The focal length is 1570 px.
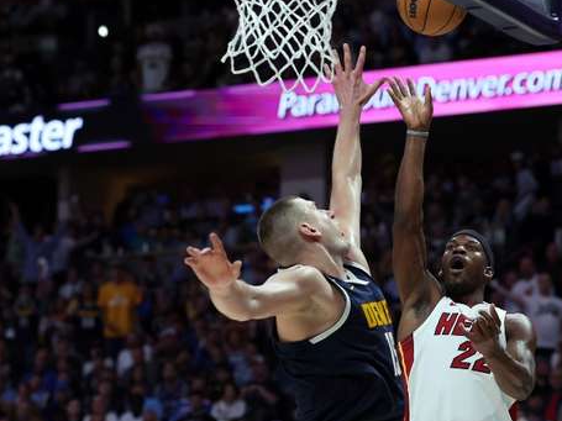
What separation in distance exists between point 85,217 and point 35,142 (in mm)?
1266

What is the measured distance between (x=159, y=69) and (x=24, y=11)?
438 centimetres

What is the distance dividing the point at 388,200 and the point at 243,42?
41.5ft

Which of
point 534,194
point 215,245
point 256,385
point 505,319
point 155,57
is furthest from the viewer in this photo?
point 155,57

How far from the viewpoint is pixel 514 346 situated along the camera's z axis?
577 centimetres

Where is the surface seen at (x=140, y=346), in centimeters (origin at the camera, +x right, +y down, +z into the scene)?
(-155, 150, 1743)

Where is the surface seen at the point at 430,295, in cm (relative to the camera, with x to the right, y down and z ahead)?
(59, 33, 613)

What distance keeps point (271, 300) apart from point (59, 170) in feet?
63.2

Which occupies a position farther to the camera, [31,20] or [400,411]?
[31,20]

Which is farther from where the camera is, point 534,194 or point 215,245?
point 534,194

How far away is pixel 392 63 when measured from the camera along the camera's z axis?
19577mm

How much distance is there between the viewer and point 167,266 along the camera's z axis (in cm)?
2032

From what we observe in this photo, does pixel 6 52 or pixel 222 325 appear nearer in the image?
pixel 222 325

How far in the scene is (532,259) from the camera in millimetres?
16640

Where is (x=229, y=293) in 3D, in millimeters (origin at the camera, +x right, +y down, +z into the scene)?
(-165, 264, 5029)

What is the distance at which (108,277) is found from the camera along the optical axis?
1954cm

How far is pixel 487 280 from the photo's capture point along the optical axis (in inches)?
240

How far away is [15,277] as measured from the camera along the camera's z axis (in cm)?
2102

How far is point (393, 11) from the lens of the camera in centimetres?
2094

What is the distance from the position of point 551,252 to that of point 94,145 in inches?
295

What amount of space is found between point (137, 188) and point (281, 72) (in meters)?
17.8

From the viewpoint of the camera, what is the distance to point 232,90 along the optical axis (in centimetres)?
2055

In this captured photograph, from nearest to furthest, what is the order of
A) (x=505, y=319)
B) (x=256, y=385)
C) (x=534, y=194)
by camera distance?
(x=505, y=319)
(x=256, y=385)
(x=534, y=194)
